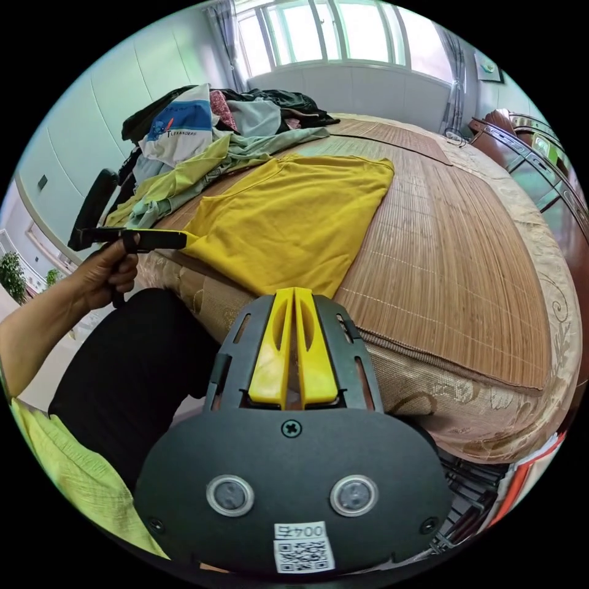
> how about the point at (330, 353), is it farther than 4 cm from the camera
Yes.
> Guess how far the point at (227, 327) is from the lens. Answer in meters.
0.238 m.
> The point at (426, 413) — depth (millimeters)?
142 mm.
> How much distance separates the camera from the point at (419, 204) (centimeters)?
28.6 cm.
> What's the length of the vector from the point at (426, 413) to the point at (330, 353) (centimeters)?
19.5 cm.
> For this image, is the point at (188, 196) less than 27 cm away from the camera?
No.
